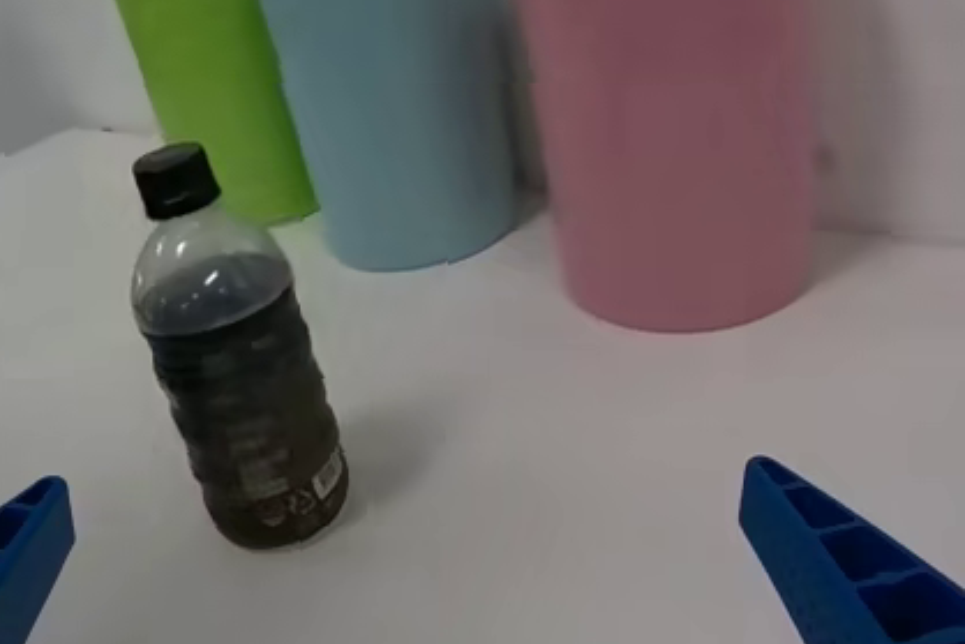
Calling sorted(objects, key=lambda o: o.y) on pixel coordinates with y pointing down, which is first, the black cap at [167, 181] or the bottle at [225, 326]?
the black cap

When resizing the outline of the black cap at [167, 181] to match the bottle at [225, 326], would a scale factor above 1 be an error?
no

Is it a mistake to try to cover the pink bin at [675, 70] with a cloth cut exactly to the outline of the black cap at [167, 181]?
yes

